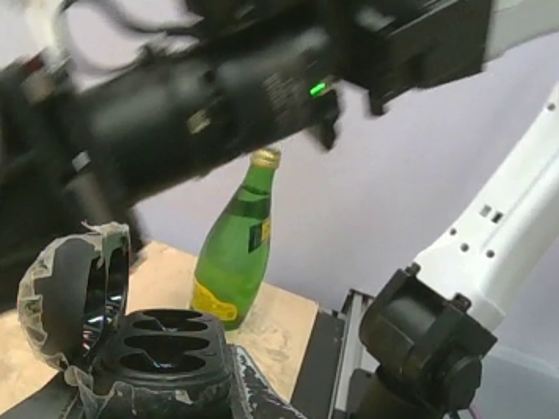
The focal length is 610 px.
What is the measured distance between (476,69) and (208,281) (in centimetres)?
36.1

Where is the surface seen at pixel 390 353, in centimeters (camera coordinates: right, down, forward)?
(8.1, 10.7, 45.9)

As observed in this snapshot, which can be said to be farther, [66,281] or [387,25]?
[387,25]

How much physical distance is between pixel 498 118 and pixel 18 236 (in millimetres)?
574

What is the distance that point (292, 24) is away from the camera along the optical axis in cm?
26.9

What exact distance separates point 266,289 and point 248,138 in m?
0.482

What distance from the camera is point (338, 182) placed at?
29.80 inches

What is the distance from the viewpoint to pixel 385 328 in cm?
46.4

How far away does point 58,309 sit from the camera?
0.095 metres

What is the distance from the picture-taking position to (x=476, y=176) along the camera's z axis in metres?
0.725

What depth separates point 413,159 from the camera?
0.733 meters

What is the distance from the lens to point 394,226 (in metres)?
0.758

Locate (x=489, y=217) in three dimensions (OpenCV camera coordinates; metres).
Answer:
(0.147, 0.007, 0.456)

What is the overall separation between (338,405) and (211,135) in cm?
37.0

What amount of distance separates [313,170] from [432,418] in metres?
0.358

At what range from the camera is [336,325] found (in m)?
0.718

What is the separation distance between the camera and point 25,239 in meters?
0.265

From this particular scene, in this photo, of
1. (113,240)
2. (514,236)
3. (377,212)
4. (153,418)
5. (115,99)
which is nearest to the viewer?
(153,418)

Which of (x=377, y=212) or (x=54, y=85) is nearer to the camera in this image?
(x=54, y=85)

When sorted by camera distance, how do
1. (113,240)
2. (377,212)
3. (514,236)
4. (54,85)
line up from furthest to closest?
(377,212)
(514,236)
(54,85)
(113,240)

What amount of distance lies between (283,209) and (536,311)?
0.321 m

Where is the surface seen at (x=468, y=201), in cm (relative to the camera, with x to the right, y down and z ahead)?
(21.4, -0.7, 73.5)
